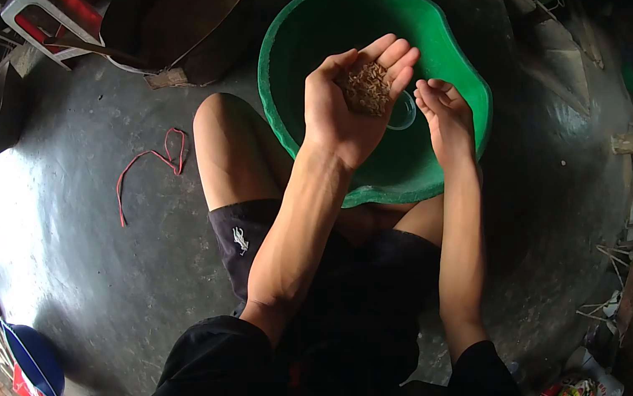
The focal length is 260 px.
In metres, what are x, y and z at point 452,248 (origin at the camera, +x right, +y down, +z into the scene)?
(0.199, 0.073, 0.334)

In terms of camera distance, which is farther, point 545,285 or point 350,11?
point 545,285

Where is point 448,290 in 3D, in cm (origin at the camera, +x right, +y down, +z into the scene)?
(20.1, 14.1, 33.7)

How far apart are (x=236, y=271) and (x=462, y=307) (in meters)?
0.352

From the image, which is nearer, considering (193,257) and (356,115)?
(356,115)

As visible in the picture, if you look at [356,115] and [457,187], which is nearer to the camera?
[356,115]

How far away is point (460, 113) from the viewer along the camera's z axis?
29.4 cm

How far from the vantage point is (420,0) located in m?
0.389

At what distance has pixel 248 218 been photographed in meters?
0.393

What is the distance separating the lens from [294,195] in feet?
0.855

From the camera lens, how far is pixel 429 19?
0.418m

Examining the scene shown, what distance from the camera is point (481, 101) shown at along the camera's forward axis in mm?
432

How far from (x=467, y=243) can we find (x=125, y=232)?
2.536ft

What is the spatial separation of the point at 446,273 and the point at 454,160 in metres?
0.172

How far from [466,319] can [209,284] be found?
57.1 cm

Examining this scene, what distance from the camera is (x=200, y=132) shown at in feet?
1.312

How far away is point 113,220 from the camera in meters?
0.548

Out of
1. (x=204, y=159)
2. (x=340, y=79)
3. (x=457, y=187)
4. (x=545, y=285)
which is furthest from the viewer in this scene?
(x=545, y=285)

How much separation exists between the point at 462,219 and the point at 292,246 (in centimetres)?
23.5

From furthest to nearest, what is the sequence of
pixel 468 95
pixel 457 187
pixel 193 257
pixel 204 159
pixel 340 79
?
pixel 193 257 → pixel 468 95 → pixel 204 159 → pixel 457 187 → pixel 340 79

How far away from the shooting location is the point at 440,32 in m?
0.411

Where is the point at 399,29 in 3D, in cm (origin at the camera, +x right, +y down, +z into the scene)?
(19.1, -39.5, 48.3)

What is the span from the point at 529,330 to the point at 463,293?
967 millimetres
